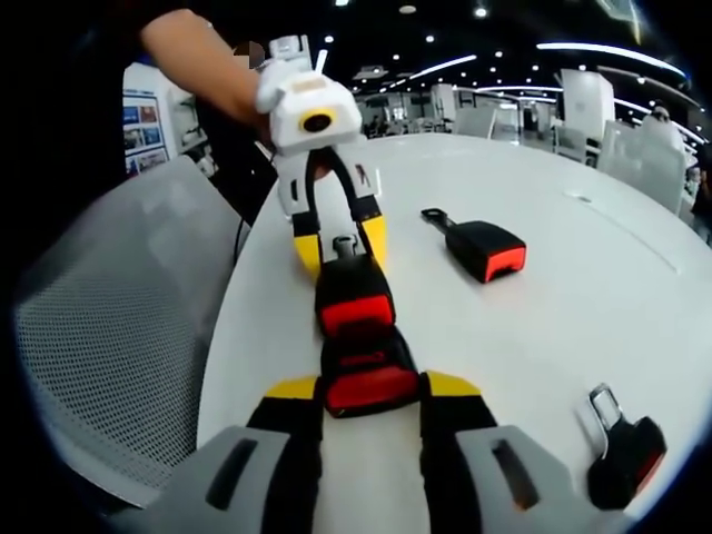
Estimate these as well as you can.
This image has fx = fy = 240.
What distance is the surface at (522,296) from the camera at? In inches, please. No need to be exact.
6 in
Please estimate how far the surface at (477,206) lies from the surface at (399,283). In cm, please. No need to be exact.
20 cm
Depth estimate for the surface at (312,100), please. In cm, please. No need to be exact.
14 cm
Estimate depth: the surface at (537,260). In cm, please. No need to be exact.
19 cm
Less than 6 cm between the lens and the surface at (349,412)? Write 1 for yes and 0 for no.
0
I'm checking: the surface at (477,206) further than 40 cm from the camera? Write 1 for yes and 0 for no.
0
